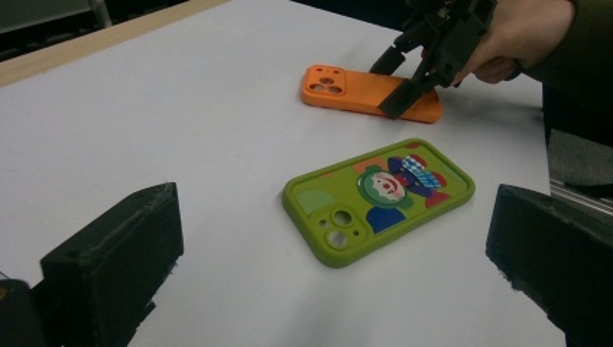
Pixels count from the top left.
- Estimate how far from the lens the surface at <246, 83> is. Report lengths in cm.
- around 35.5 cm
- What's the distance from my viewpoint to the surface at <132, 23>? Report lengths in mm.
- around 481 mm
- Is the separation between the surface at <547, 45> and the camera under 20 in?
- yes
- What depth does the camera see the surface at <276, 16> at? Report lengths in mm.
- around 500 mm
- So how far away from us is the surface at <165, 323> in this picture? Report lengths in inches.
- around 6.8 in
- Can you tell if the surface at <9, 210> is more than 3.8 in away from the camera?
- yes
